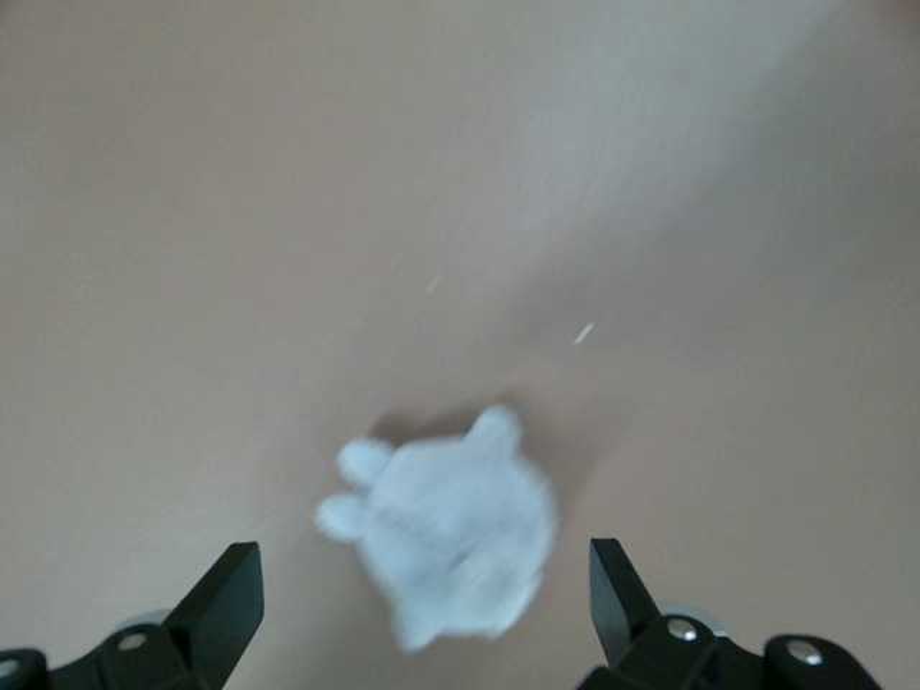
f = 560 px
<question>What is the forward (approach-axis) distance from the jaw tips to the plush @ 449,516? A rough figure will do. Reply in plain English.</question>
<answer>To be level with the plush @ 449,516, the gripper must still advance 12 centimetres.</answer>
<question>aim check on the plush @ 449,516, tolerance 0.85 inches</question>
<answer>no</answer>
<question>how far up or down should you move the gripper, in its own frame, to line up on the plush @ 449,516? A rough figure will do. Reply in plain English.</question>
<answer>The up/down offset of the plush @ 449,516 from the tool axis, in the tool frame, is 4 centimetres down.</answer>
